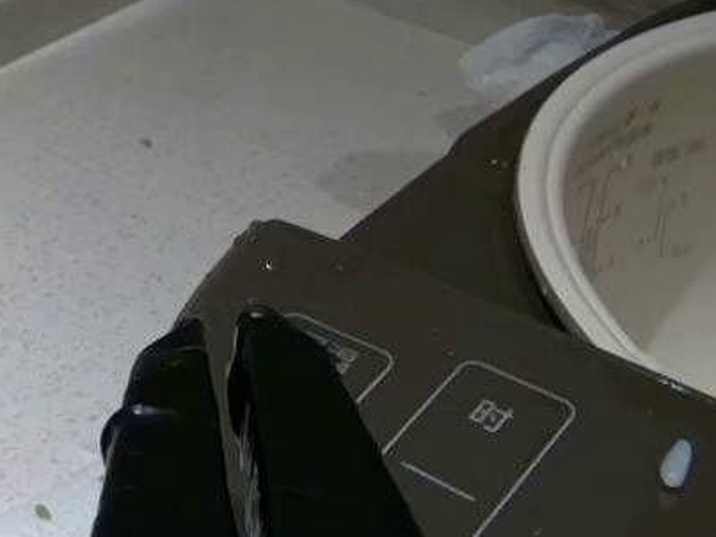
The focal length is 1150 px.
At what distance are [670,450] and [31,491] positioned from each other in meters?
0.29

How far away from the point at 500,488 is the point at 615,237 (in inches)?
7.13

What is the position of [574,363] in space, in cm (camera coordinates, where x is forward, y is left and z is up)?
(18.0, -3.2, -1.5)

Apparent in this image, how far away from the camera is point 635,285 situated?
0.35 meters

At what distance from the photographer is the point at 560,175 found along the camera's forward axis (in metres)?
0.28

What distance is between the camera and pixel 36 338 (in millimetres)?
469

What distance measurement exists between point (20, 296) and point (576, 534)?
0.38m

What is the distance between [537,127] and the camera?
0.978ft

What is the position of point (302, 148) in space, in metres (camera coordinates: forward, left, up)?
(0.608, 0.031, 0.061)

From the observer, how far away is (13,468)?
1.336 feet

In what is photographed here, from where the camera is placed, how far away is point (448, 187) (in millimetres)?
291

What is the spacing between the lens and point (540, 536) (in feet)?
0.51

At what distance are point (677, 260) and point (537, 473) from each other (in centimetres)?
21.7

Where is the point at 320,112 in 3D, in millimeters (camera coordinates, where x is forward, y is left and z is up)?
(641, 23, 83)

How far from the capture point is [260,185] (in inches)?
22.73

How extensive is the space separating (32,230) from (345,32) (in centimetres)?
26.4

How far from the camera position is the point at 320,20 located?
734 millimetres

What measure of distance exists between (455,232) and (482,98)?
1.079 feet
